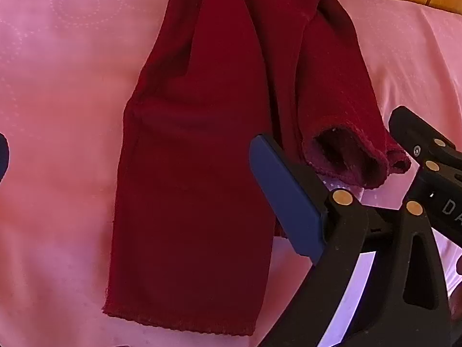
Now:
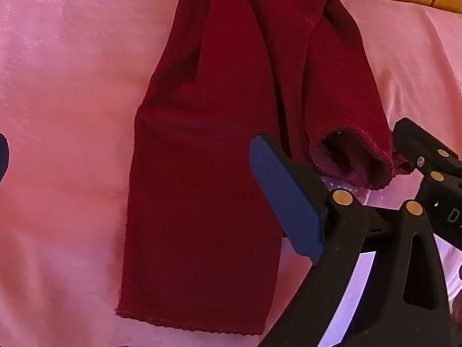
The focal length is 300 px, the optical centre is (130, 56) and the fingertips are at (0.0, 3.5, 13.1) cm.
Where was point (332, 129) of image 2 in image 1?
[327, 126]
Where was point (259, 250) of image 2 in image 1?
[252, 249]
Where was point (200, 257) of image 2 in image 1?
[190, 255]
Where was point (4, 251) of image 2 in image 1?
out of view
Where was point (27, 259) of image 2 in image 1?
[13, 256]
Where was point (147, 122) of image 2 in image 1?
[137, 115]
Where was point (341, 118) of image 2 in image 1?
[336, 115]
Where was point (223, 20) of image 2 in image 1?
[216, 14]
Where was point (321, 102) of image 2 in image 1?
[315, 99]
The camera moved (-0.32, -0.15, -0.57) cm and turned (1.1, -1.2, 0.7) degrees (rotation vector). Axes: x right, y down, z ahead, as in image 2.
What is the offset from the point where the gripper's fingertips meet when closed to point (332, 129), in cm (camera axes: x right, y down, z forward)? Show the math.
Same point in image 1: (327, 126)
Lens distortion: too large to triangulate
Depth by eye ≈ 15.7 cm
Right of the camera ≈ 13.0 cm
Down from the camera ≈ 4.7 cm
Offset = (right, down, depth) - fingertips = (13.0, 4.7, 15.7) - (0.0, 3.5, 13.1) = (13.0, 1.2, 2.6) cm
Between the fingers? no
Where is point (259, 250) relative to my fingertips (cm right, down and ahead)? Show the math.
Same point in image 1: (252, 249)
Lens distortion: too large to triangulate
Depth by eye ≈ 17.0 cm
Right of the camera ≈ 9.4 cm
Down from the camera ≈ 14.2 cm
Offset = (right, down, depth) - fingertips = (9.4, 14.2, 17.0) - (0.0, 3.5, 13.1) = (9.4, 10.7, 3.9) cm
Between the fingers? no
